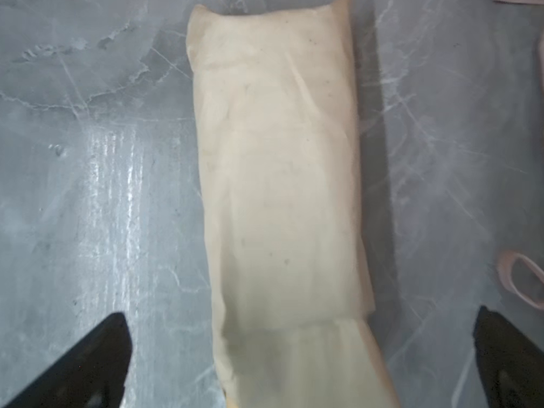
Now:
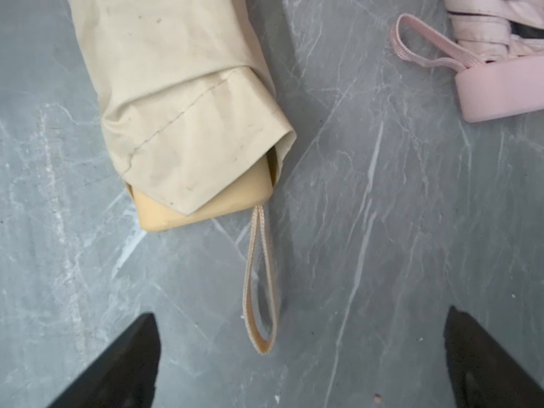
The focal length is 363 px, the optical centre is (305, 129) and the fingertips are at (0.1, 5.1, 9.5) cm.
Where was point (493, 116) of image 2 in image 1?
out of view
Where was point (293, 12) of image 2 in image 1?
[398, 210]
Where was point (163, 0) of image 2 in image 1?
[294, 242]
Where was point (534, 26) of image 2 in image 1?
out of view
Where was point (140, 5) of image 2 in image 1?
[273, 242]
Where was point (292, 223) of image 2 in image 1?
out of view
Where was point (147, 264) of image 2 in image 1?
out of view
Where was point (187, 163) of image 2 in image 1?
[287, 397]
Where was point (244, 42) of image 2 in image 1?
[360, 290]
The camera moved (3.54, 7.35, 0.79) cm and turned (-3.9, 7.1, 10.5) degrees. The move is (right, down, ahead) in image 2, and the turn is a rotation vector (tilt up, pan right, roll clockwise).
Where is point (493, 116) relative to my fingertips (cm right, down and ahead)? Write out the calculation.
Match in image 1: out of view, so can't triangulate
Depth by eye: about 16.5 cm
Right of the camera = (x - centre x) * depth / focal length = (493 - 305) * 16.5 / 363 = 8.5 cm
Down from the camera = (y - centre y) * depth / focal length = (116 - 129) * 16.5 / 363 = -0.6 cm
From the fingertips = (right, down, depth) - fingertips = (8.5, -0.6, 16.5) - (0.1, 5.1, 9.5) = (8.4, -5.7, 7.0) cm
Would closing now pinch that exact spot? no
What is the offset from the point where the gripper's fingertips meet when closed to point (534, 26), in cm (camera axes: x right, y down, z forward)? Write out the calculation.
Match in image 1: out of view, so can't triangulate
Depth by eye: about 16.3 cm
Right of the camera: about 10.3 cm
Down from the camera: about -4.3 cm
From the fingertips = (right, down, depth) - fingertips = (10.3, -4.3, 16.3) - (0.1, 5.1, 9.5) = (10.2, -9.4, 6.8) cm
Would closing now pinch that exact spot? no
